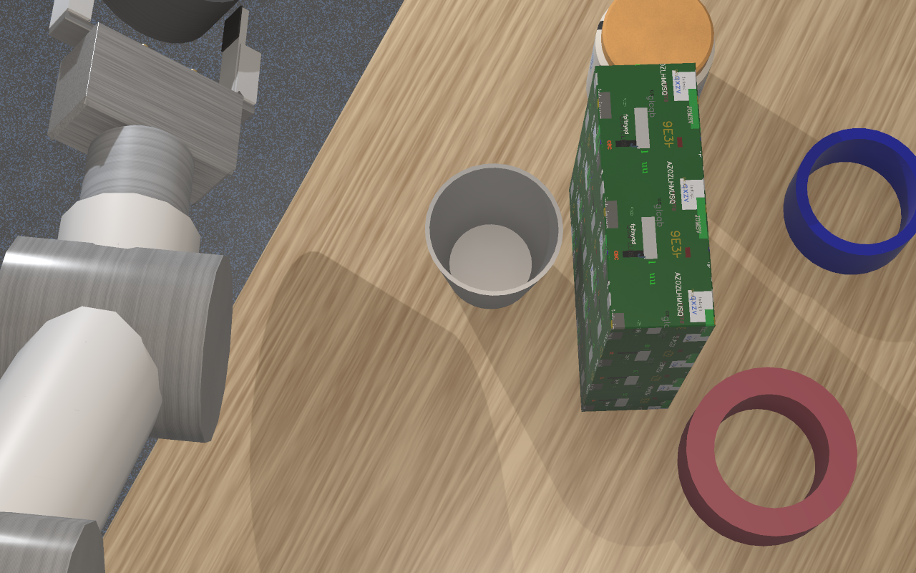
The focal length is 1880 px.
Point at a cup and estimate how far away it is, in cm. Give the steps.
Location: (493, 233)
Edges: (444, 183), (540, 279)
Span in pixels = sqrt((540 - 444)^2 + (279 - 183)^2) = 136 px
Actual span: about 9.5 cm
Distance = focal length * actual span / span in pixels = 1880 * 9.5 / 136 = 131.3 cm
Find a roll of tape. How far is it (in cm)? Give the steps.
Location: (806, 415)
Edges: (703, 520), (829, 393)
Span in pixels = sqrt((829 - 703)^2 + (520 - 393)^2) = 179 px
Actual span: about 11.9 cm
Distance = focal length * actual span / span in pixels = 1880 * 11.9 / 179 = 125.0 cm
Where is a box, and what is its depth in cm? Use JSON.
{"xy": [640, 237], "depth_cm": 108.3}
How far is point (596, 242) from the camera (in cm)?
114.0
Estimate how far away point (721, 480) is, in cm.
123.0
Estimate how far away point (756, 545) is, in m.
1.265
